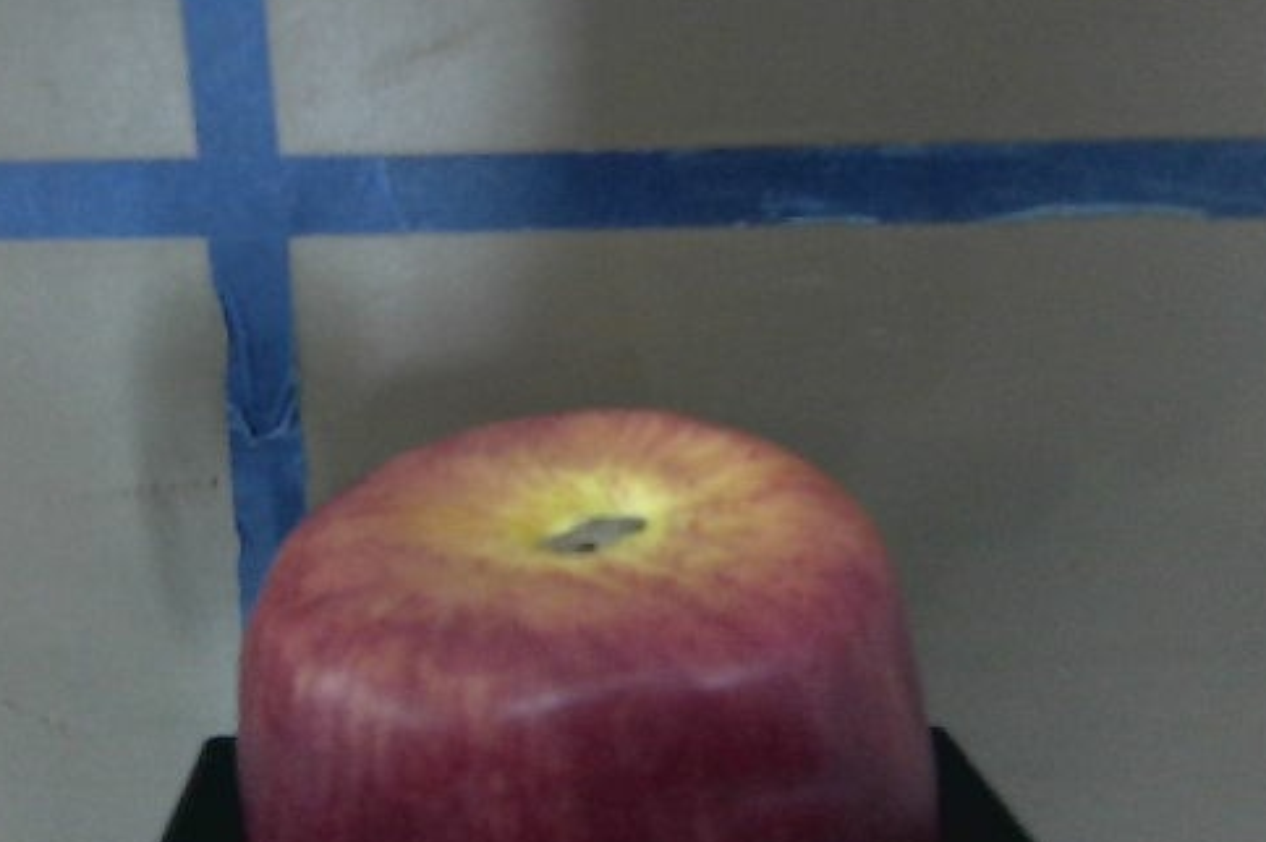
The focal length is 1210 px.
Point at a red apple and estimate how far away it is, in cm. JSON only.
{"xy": [581, 702], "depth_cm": 11.8}
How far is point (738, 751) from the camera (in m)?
0.119
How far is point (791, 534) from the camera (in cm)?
14.0
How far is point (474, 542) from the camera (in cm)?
13.7
